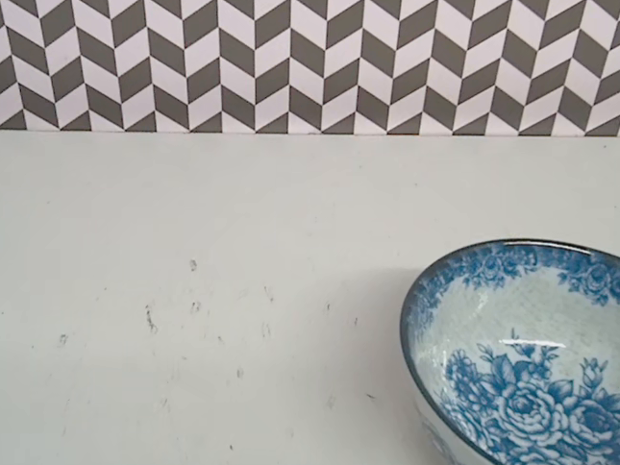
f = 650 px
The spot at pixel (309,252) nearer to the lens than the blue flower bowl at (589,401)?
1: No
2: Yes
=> 1
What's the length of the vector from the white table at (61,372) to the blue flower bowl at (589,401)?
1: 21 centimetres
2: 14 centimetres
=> 1
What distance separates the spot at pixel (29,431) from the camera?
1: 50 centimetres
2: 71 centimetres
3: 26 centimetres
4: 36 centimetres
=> 3
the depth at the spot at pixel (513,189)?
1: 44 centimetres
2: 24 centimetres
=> 1
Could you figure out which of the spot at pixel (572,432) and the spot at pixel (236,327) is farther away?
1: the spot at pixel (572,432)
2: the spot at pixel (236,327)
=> 2
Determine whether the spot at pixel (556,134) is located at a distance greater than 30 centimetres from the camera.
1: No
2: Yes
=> 2
